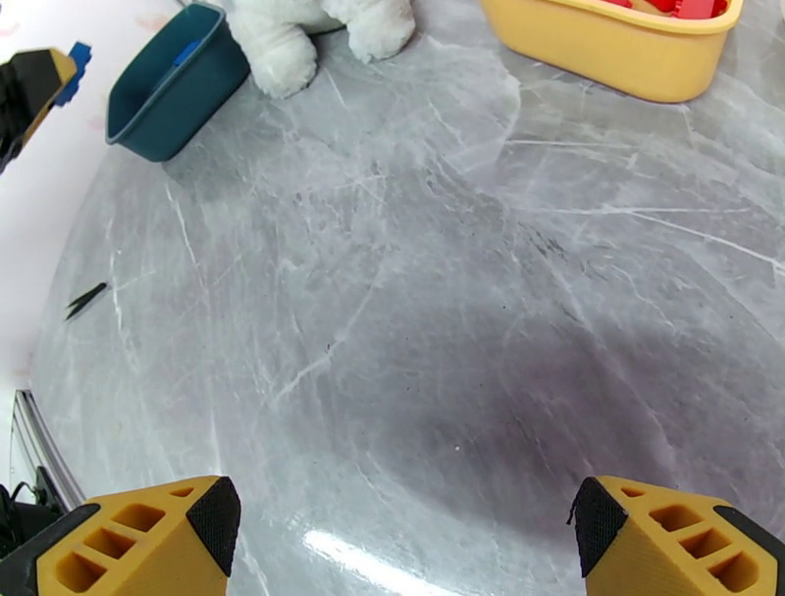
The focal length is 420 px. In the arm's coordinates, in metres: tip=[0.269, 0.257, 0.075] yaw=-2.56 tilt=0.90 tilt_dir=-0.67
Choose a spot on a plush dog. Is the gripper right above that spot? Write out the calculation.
Plush dog: at (271, 29)
Going straight down, the gripper lands at: (475, 482)
Offset right in the image ≈ -0.102 m
Offset up in the image ≈ 0.272 m
Image right, in the arm's axes = (cos(yaw), sin(yaw)) = (cos(-2.56), sin(-2.56)) = (-0.836, -0.549)
Image up, in the arm's axes = (-sin(yaw), cos(yaw)) = (0.549, -0.836)
Move = offset right · image right + offset up · image up = -0.102 · (-0.836, -0.549) + 0.272 · (0.549, -0.836) = (0.235, -0.171) m
Target = tip + move = (0.269, 0.257) + (0.235, -0.171) = (0.504, 0.086) m
Length of the move = √(0.235² + (-0.171)²) = 0.291 m
Lined up (within 0.02 m)? 0.291 ≥ 0.02, so no
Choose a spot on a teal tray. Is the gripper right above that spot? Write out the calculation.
Teal tray: at (191, 67)
Going straight down, the gripper lands at: (475, 482)
Offset right in the image ≈ -0.189 m
Offset up in the image ≈ 0.286 m
Image right, in the arm's axes = (cos(yaw), sin(yaw)) = (cos(-2.56), sin(-2.56)) = (-0.836, -0.549)
Image up, in the arm's axes = (-sin(yaw), cos(yaw)) = (0.549, -0.836)
Move = offset right · image right + offset up · image up = -0.189 · (-0.836, -0.549) + 0.286 · (0.549, -0.836) = (0.315, -0.135) m
Target = tip + move = (0.269, 0.257) + (0.315, -0.135) = (0.584, 0.122) m
Length of the move = √(0.315² + (-0.135)²) = 0.343 m
Lined up (within 0.02 m)? 0.343 ≥ 0.02, so no
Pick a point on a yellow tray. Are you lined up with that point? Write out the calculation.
Yellow tray: at (650, 54)
Going straight down, the gripper lands at: (475, 482)
Offset right in the image ≈ 0.106 m
Offset up in the image ≈ 0.159 m
Image right, in the arm's axes = (cos(yaw), sin(yaw)) = (cos(-2.56), sin(-2.56)) = (-0.836, -0.549)
Image up, in the arm's axes = (-sin(yaw), cos(yaw)) = (0.549, -0.836)
Move = offset right · image right + offset up · image up = 0.106 · (-0.836, -0.549) + 0.159 · (0.549, -0.836) = (-0.001, -0.191) m
Target = tip + move = (0.269, 0.257) + (-0.001, -0.191) = (0.268, 0.066) m
Length of the move = √((-0.001)² + (-0.191)²) = 0.191 m
Lined up (within 0.02 m)? 0.191 ≥ 0.02, so no
